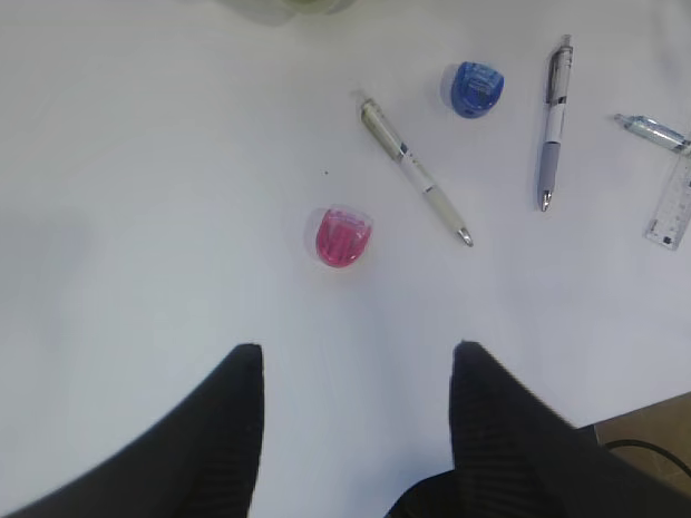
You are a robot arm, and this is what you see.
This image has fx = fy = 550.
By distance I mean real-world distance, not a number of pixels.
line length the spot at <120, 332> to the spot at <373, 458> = 8 in
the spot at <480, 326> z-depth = 17 in
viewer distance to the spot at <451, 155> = 17 in
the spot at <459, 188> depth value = 17 in
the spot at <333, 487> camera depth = 16 in
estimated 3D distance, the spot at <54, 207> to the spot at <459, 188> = 12 in
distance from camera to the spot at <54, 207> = 16 in
